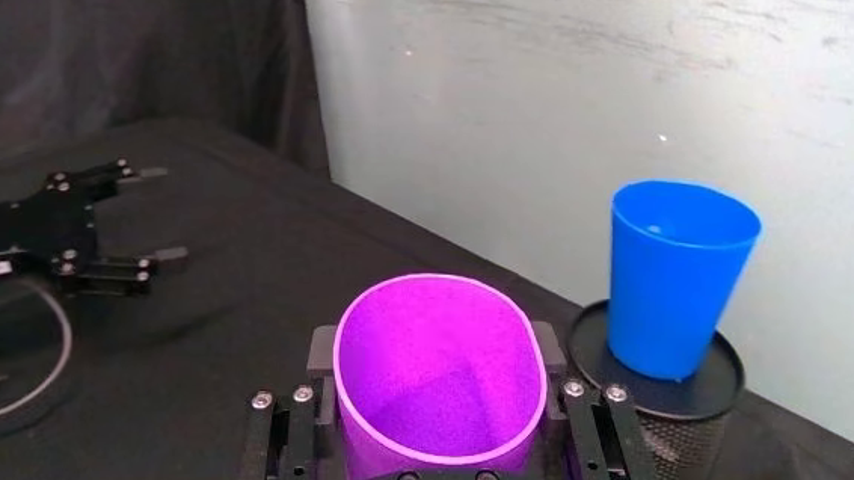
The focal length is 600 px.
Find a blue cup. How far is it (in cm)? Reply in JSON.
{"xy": [666, 243], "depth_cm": 25.0}
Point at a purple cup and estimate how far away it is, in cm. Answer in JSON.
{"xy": [441, 376], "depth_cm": 17.0}
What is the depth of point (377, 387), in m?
0.168
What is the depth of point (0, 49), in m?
0.748
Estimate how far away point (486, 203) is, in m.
0.932
